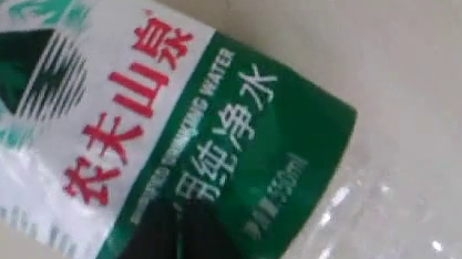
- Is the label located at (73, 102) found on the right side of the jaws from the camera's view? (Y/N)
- N.
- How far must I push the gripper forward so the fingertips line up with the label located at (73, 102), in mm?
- 5 mm along the approach axis.
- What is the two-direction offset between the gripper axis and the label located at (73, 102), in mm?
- Shift 23 mm left and 30 mm up.
